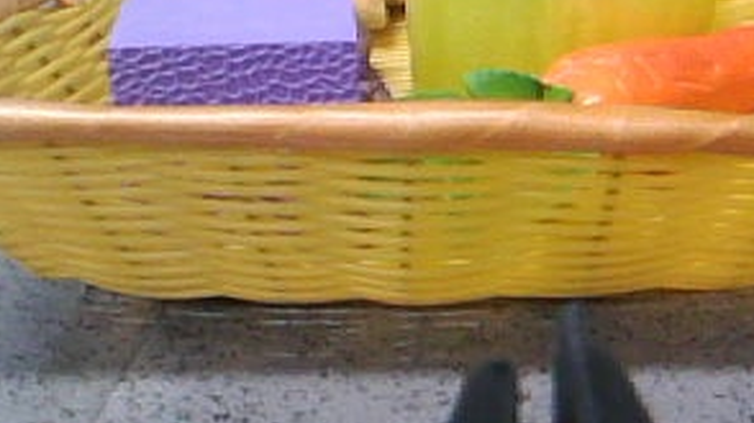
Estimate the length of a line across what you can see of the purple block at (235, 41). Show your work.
Actual size: about 5.9 cm
Edges: (111, 41), (357, 41)
Size in pixels = 357 - 111 = 246 px
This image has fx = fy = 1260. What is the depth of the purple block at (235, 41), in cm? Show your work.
Distance = focal length * actual size / size in pixels = 1260 * 5.9 / 246 = 30.2 cm
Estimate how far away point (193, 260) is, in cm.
30.2
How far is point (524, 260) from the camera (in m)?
0.300
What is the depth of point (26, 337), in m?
0.324
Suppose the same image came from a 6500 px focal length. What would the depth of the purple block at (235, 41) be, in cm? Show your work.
Distance = focal length * actual size / size in pixels = 6500 * 5.9 / 246 = 155.9 cm
